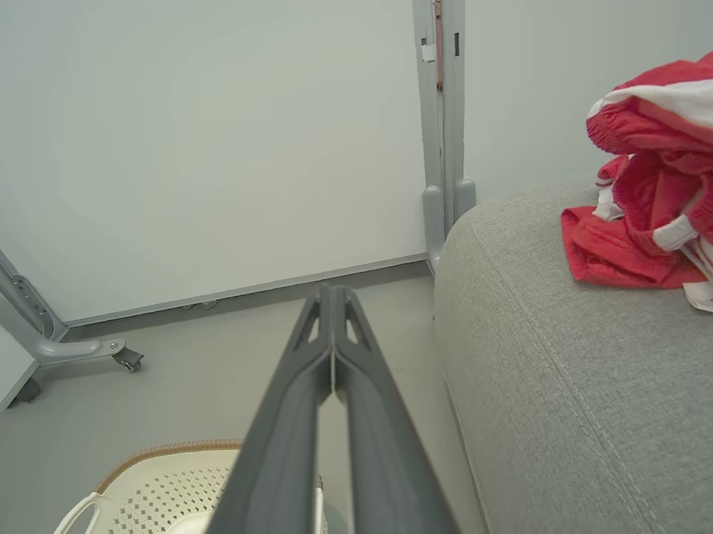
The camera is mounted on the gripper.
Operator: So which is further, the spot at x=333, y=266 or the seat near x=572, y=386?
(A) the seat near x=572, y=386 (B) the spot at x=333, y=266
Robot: B
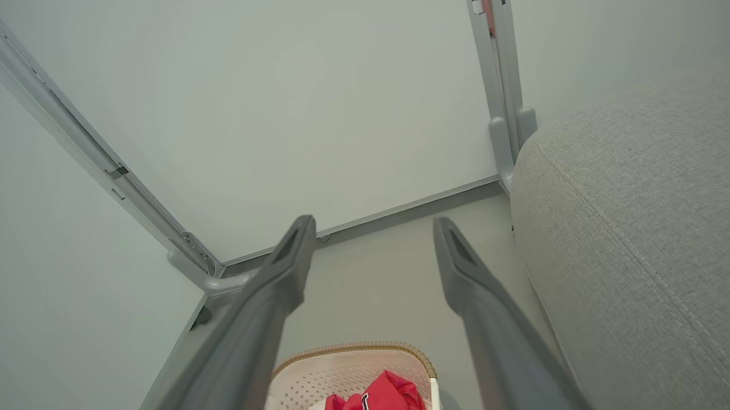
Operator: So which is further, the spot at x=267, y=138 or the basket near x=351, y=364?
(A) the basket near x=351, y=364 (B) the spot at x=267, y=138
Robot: B
